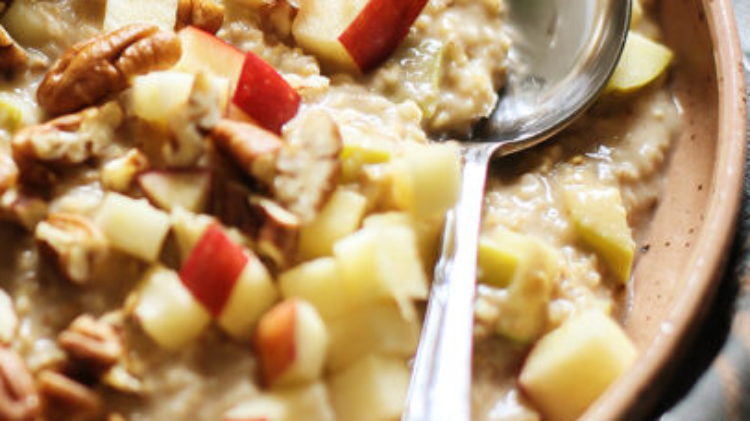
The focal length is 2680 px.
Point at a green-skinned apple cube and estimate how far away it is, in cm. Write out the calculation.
Location: (575, 366)
Endpoints: (538, 408), (616, 320)
Apparent size = sqrt((616 - 538)**2 + (408 - 320)**2) = 118 px
Actual size ~ 1.7 cm
Depth = focal length * actual size / apparent size = 2680 * 1.7 / 118 = 38.6 cm
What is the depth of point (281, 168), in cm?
38.4
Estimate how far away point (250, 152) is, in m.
0.39
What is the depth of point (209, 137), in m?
0.39
